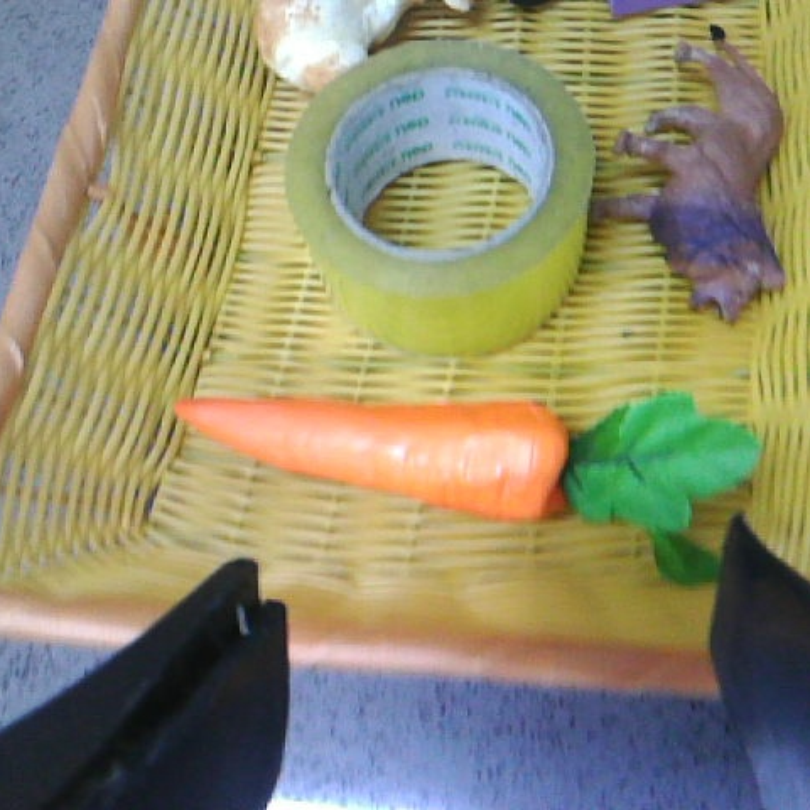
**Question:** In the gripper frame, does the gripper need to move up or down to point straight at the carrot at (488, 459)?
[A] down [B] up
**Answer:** [A] down

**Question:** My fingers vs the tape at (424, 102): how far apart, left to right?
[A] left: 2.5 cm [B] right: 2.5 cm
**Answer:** [A] left: 2.5 cm

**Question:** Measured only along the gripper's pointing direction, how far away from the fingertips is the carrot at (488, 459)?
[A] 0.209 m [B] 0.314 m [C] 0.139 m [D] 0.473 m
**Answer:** [C] 0.139 m

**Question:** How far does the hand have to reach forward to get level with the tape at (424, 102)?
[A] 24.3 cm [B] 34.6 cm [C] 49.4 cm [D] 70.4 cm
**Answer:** [A] 24.3 cm

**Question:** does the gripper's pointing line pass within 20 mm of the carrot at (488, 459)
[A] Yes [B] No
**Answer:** [B] No

